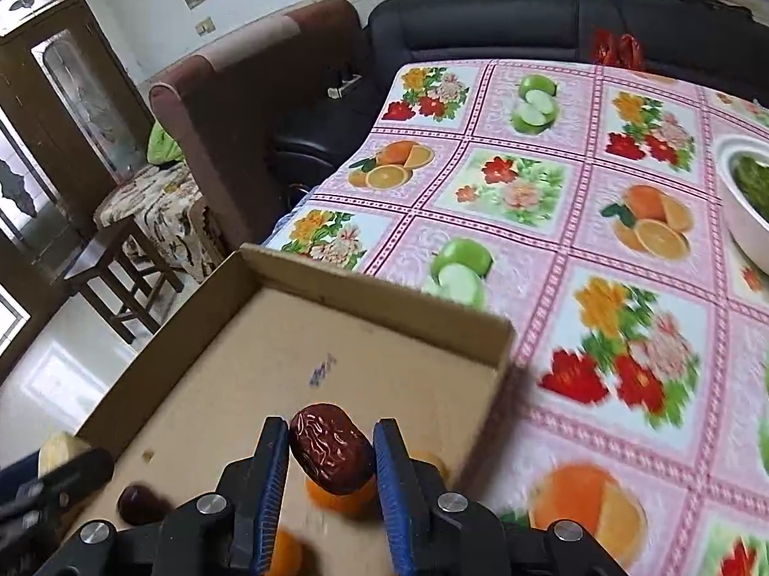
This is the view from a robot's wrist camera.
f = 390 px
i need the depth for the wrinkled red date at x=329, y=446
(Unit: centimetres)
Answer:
Approximately 12.1 centimetres.
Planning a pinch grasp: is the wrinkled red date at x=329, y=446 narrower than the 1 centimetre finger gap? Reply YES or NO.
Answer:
NO
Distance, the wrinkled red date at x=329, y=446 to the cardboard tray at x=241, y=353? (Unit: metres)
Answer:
It's about 0.160 metres.
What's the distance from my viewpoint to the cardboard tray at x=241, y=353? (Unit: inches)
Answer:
Around 10.5 inches.
